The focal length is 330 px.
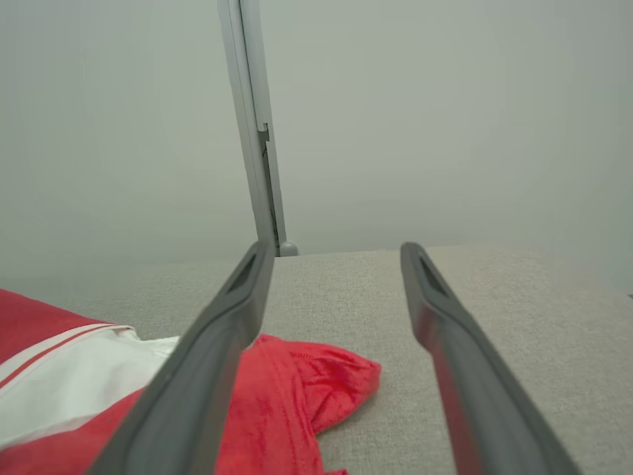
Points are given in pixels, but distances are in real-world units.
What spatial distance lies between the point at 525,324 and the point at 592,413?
9.0 centimetres

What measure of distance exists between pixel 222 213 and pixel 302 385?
56.5 centimetres

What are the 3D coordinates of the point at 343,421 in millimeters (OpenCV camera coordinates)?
(17, 119, 208)

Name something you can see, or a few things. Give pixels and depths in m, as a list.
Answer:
- garment (291, 396): 0.193 m

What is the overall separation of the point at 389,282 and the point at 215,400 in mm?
304

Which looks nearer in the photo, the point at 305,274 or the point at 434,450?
the point at 434,450

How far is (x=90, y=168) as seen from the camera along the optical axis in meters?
0.68

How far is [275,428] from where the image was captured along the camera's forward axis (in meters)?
0.18

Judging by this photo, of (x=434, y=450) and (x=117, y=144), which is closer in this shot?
(x=434, y=450)

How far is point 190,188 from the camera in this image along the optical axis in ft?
2.28

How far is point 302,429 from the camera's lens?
18.1 centimetres

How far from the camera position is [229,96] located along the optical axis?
0.61 meters

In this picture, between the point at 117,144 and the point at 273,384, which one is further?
the point at 117,144

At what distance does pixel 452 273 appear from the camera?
360 millimetres

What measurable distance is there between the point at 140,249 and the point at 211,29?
0.49m

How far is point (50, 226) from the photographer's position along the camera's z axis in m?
0.75

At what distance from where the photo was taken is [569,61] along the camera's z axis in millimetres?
539

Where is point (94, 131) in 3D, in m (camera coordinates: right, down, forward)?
(-0.433, -0.207, 0.652)
